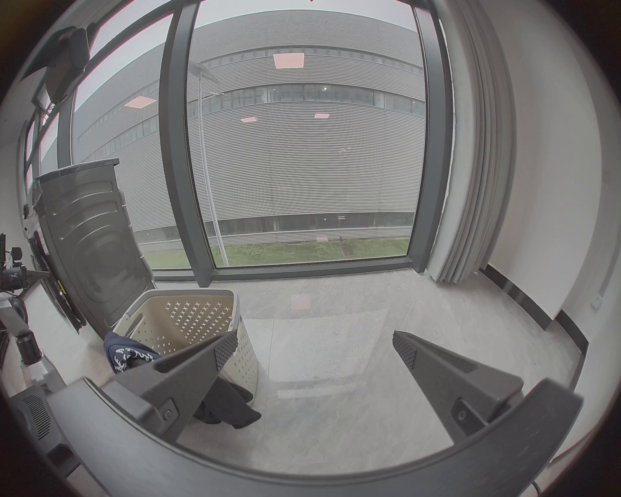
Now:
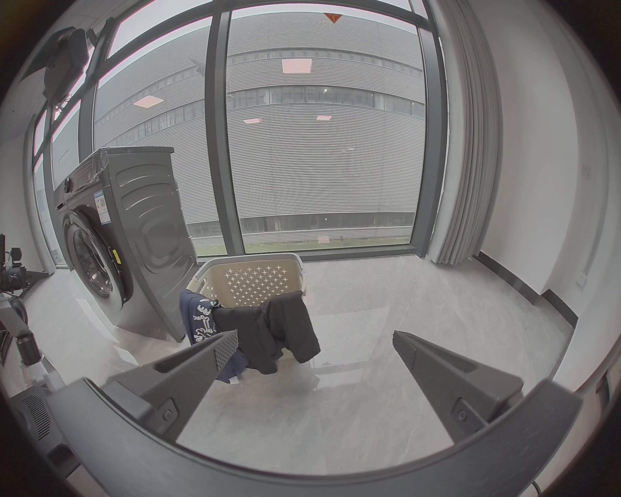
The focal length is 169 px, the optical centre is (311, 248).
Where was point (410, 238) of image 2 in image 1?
[407, 248]
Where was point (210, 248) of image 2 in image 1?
[180, 261]
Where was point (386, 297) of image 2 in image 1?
[370, 330]
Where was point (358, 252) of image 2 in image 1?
[343, 267]
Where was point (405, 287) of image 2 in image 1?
[396, 315]
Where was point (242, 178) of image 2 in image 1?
[205, 184]
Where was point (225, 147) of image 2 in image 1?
[184, 149]
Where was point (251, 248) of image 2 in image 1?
[221, 262]
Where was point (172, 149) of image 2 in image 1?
[117, 161]
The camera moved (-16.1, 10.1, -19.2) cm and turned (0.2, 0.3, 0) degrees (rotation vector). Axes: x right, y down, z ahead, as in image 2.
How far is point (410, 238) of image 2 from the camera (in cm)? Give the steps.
Match in image 1: (407, 248)
Lens distortion: too large to triangulate
Depth by eye ≈ 138.1 cm
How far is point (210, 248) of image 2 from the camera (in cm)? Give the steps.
Match in image 1: (180, 261)
Lens distortion: too large to triangulate
Depth by eye ≈ 122.6 cm
